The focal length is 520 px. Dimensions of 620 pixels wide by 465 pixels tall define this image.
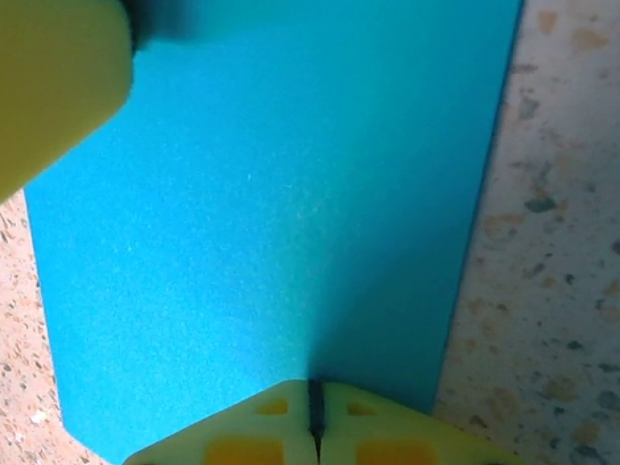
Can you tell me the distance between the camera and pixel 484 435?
79 millimetres

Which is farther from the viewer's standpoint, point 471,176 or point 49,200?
point 49,200

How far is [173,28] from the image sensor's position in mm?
79

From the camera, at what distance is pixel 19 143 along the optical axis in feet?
0.191

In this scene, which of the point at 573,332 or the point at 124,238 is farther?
the point at 124,238

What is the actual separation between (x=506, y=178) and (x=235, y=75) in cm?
4.1

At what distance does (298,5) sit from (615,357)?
0.198 ft

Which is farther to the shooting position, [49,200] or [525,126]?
[49,200]

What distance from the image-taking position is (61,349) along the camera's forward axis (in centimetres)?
13.8

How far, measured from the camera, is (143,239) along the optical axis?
4.02 inches

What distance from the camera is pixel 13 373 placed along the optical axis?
161mm

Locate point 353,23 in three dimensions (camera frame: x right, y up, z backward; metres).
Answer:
(0.006, 0.026, -0.064)

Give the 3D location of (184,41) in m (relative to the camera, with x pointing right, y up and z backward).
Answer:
(-0.019, 0.030, -0.079)

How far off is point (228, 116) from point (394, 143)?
2.8 cm

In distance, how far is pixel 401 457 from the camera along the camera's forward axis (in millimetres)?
72

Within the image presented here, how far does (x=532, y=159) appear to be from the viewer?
0.199ft

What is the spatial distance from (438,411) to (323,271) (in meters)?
0.028
